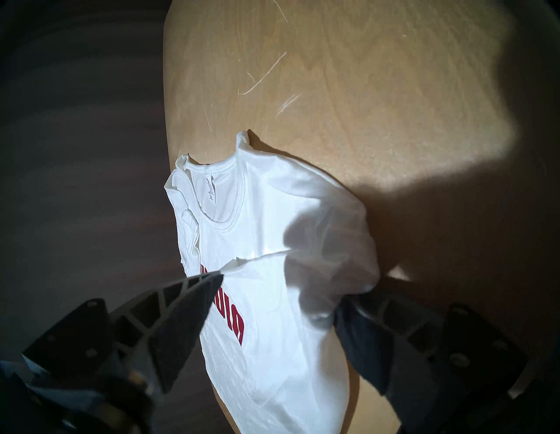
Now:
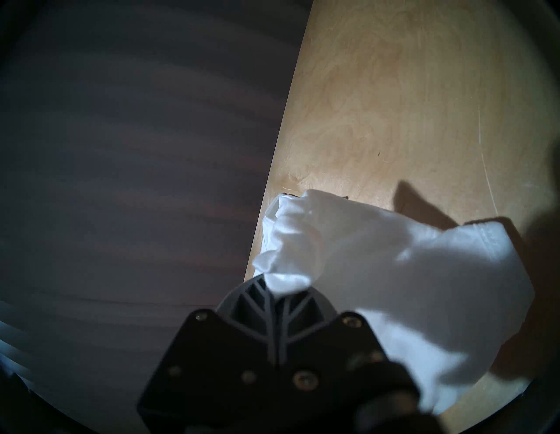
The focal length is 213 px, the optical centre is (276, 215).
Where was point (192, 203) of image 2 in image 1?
[138, 216]
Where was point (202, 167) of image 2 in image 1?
[136, 182]
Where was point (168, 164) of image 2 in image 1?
[106, 189]
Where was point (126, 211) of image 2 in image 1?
[85, 240]
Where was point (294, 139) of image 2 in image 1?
[170, 133]
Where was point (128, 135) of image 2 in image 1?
[67, 175]
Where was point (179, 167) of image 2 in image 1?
[116, 188]
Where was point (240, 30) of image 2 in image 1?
[134, 60]
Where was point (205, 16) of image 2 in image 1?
[103, 58]
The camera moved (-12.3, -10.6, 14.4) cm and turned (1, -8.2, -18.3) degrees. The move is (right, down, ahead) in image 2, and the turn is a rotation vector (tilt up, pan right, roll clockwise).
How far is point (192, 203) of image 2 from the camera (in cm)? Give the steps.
Match in image 1: (138, 216)
Lens distortion: too large to triangulate
Estimated depth ~ 84.0 cm
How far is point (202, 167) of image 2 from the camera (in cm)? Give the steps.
Match in image 1: (136, 182)
Lens distortion: too large to triangulate
Estimated depth ~ 80.4 cm
